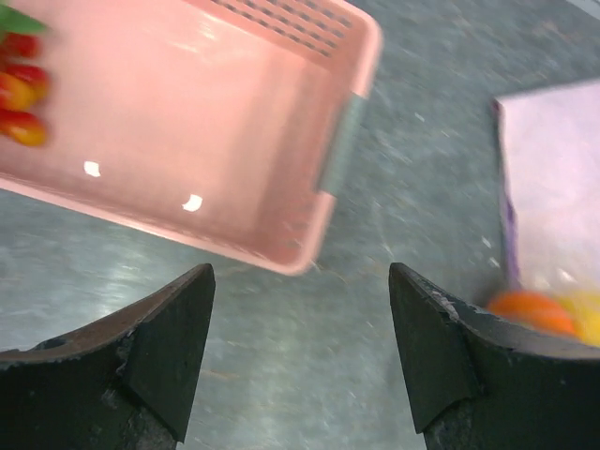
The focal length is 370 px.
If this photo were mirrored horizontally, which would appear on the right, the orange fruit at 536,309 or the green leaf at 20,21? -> the green leaf
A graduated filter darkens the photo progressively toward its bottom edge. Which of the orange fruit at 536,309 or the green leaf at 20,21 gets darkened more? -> the orange fruit
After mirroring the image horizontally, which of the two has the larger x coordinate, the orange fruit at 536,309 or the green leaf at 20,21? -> the green leaf
